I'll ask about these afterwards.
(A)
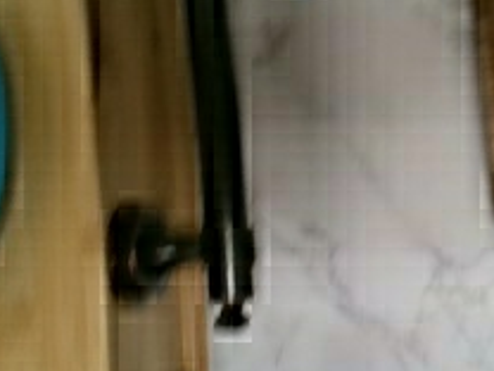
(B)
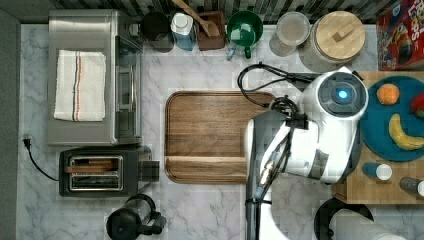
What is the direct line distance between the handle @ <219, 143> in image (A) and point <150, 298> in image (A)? It comes to 90 millimetres.
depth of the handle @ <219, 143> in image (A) Somewhere near 346 millimetres.
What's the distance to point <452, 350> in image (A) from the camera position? Its depth is about 399 millimetres.
